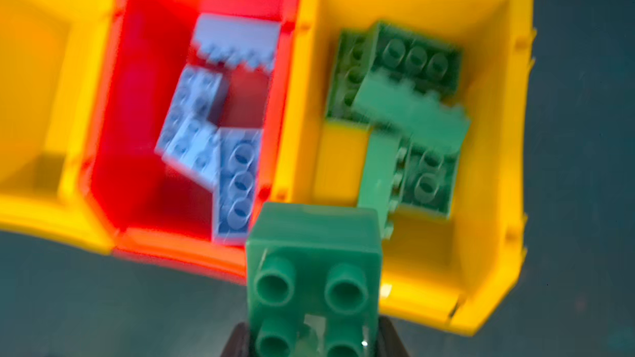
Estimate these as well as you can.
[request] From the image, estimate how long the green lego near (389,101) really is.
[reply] It's about 68mm long.
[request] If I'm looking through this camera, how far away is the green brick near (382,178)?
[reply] Close to 218mm.
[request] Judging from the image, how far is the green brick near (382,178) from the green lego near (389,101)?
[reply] I'd say 46mm.
